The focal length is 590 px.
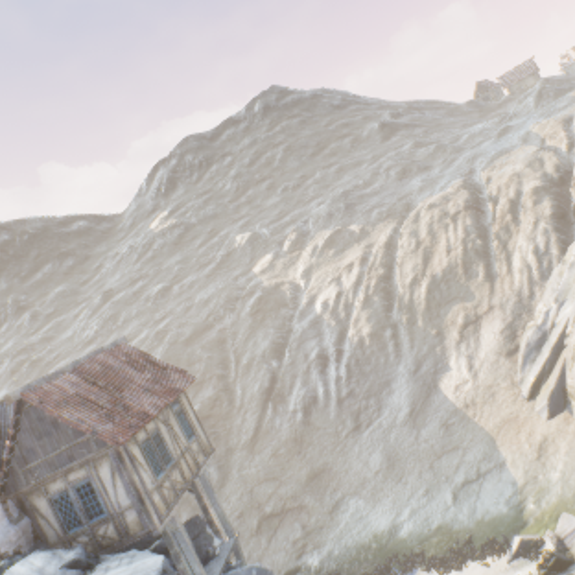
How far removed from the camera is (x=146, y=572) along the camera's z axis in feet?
55.4

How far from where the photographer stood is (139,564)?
18180 millimetres

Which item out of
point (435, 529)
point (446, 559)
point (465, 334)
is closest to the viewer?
point (446, 559)

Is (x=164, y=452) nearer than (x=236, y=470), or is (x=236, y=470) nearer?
(x=164, y=452)

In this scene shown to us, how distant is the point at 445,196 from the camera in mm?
57772

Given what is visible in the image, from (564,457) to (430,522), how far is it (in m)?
7.45

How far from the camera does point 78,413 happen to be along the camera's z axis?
2076cm

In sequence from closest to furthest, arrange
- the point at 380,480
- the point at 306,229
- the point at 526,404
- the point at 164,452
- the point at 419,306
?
the point at 164,452 < the point at 526,404 < the point at 380,480 < the point at 419,306 < the point at 306,229

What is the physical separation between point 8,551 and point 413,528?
19.4 metres

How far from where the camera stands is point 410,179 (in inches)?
2948

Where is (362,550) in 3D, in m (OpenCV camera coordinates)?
(4.00, 13.33, 32.77)

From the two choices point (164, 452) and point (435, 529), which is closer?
point (164, 452)

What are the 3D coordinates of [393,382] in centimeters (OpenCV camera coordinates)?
(774, 653, 4347)

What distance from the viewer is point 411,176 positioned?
7583cm

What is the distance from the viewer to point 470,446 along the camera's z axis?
34338mm

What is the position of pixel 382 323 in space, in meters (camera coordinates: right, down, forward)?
(7.89, 2.65, 48.78)

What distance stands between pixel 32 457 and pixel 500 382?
87.7 ft

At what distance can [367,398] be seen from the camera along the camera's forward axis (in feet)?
143

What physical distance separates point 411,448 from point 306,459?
8003 mm

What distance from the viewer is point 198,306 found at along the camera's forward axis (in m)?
71.0

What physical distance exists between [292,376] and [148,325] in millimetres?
30265

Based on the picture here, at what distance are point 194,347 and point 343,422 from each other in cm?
2350

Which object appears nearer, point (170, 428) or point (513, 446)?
point (170, 428)
